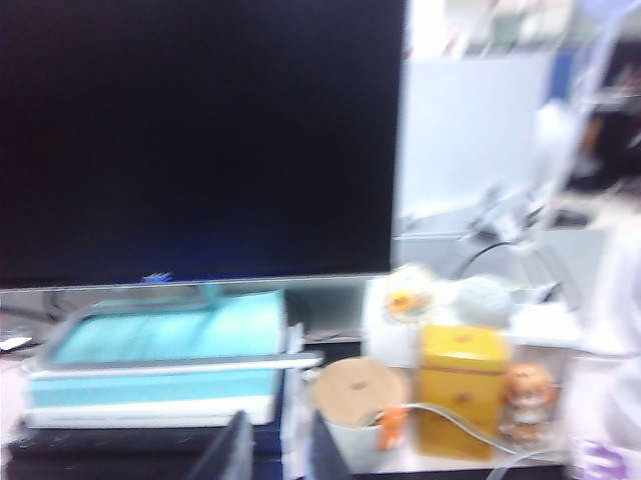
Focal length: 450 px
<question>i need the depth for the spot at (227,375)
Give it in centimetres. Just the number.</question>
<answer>48.6</answer>
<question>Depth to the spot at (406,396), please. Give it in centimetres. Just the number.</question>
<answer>47.3</answer>
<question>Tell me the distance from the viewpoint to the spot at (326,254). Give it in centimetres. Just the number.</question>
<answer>50.4</answer>
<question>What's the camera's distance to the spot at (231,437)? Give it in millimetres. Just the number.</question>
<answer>84</answer>
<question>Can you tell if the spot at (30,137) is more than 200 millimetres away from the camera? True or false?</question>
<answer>true</answer>
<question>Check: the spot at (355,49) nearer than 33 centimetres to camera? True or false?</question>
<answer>false</answer>
